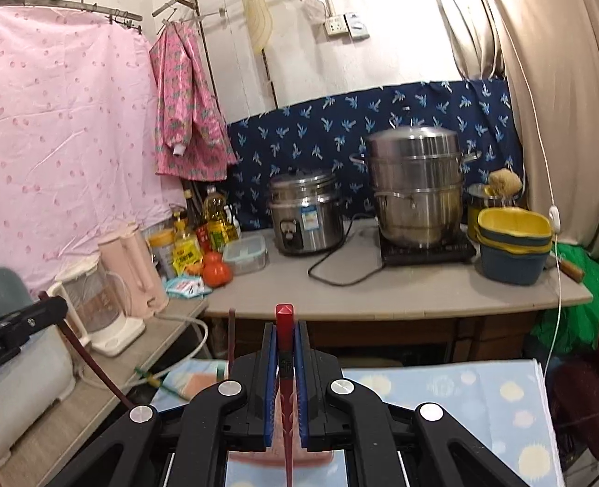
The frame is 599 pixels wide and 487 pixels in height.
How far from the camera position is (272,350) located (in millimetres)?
99

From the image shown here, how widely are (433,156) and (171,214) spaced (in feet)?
3.28

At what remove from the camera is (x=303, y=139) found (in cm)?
107.7

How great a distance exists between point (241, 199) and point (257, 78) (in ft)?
1.87

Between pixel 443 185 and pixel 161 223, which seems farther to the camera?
pixel 161 223

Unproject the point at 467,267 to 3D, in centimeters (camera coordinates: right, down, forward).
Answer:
(46.8, 5.8, 69.7)

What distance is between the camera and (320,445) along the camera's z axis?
6.3cm

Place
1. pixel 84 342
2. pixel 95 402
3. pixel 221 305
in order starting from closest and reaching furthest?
pixel 95 402, pixel 84 342, pixel 221 305

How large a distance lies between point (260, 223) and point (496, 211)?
3.272 feet

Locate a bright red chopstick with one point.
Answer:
(285, 390)

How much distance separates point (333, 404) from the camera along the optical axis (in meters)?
0.07

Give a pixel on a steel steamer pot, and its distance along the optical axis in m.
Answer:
(417, 186), 0.676 m

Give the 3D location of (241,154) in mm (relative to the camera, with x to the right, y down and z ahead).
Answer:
(-246, -385, 1180)

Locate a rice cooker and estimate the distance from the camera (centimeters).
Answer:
(306,211), 88.8 centimeters

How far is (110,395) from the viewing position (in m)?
0.42

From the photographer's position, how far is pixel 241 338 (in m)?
0.90

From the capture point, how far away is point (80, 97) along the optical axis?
678mm

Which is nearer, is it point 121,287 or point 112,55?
point 121,287

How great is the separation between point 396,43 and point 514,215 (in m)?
0.81

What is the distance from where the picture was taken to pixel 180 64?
921mm

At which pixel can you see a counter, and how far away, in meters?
(401, 288), 0.675 meters
